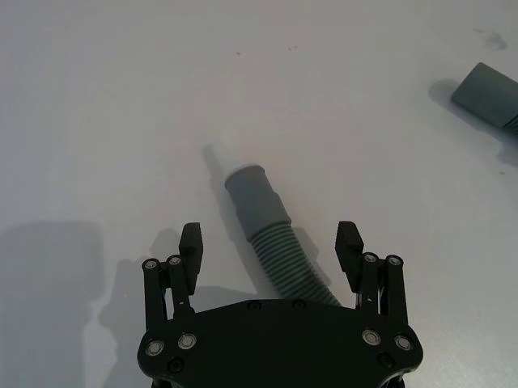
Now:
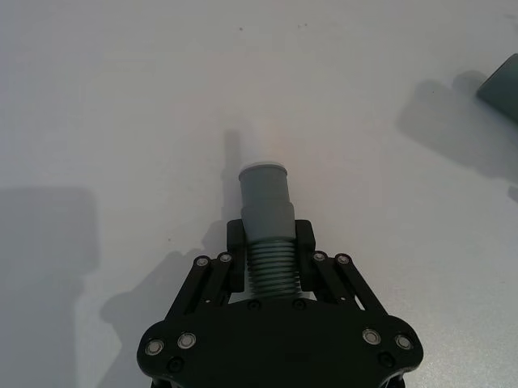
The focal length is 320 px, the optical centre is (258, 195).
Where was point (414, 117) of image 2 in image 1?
[395, 121]
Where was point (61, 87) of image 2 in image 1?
[87, 109]
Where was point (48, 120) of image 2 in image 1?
[77, 136]
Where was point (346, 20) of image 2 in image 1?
[330, 41]
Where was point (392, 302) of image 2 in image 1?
hidden
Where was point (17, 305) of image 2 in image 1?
[54, 289]
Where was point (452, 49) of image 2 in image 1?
[427, 61]
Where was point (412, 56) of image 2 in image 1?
[391, 69]
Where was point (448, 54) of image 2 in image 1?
[424, 66]
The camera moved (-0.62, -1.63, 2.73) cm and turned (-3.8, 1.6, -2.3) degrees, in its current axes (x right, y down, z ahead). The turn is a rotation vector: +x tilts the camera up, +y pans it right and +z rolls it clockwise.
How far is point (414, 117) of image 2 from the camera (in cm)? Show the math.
Match in image 1: (395, 121)
Lens distortion: small
Without the rotation = (395, 121) rotated by (3.8, -1.6, 2.3) degrees = (390, 105)
Parallax in x = 390 − 414 = -24 px
Pixels from centre = 390 − 258 = 132 px
Depth = (focal length × move right − pixels from centre × move ahead) ÷ parallax = (320 × (-0.62) − 132 × 2.73) ÷ (-24) = (-198.4 − 360.36) ÷ (-24) = -558.76 ÷ (-24) = 23.3 cm
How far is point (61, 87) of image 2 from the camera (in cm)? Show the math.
Match in image 1: (87, 109)
Lens distortion: small
Without the rotation = (87, 109) rotated by (3.8, -1.6, 2.3) degrees = (76, 77)
Parallax in x = 76 − 61 = 15 px
Pixels from centre = 76 − 258 = -182 px
Depth = (focal length × move right − pixels from centre × move ahead) ÷ parallax = (320 × (-0.62) − (-182) × 2.73) ÷ 15 = (-198.4 − (-496.86)) ÷ 15 = 298.46 ÷ 15 = 19.9 cm
